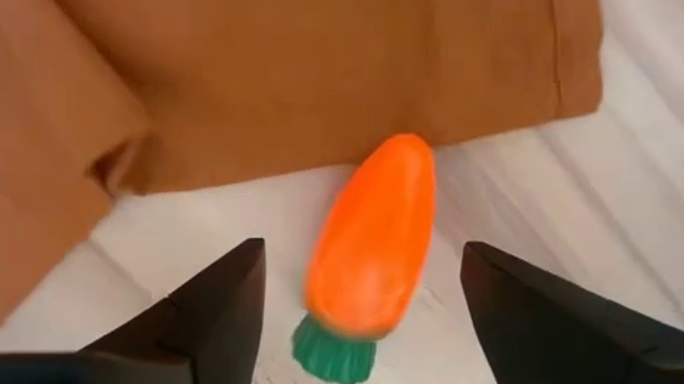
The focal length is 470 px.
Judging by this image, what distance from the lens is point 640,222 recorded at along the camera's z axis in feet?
0.590

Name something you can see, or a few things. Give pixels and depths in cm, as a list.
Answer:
- orange carrot [370, 252]: 15.1 cm

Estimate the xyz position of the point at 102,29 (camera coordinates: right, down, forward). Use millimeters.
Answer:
(-83, -57, 156)

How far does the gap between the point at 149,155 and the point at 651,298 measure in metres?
0.203

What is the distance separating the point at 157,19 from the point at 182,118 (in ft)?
0.115

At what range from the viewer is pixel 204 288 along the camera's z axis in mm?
78

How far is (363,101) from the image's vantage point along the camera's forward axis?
0.165 m

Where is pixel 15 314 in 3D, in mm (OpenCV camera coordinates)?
(-153, 57, 209)

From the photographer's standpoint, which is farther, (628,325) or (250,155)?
(250,155)

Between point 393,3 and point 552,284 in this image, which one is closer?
point 552,284

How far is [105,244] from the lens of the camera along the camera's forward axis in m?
0.194

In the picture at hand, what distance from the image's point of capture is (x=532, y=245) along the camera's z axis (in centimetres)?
18.5

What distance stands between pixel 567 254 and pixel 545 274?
0.107 m

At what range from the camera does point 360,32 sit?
0.512 ft

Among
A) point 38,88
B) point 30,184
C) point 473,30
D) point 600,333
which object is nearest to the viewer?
point 600,333

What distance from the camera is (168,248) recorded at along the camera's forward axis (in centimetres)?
19.3

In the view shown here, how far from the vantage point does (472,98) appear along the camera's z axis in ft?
0.534

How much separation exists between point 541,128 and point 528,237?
0.140 feet
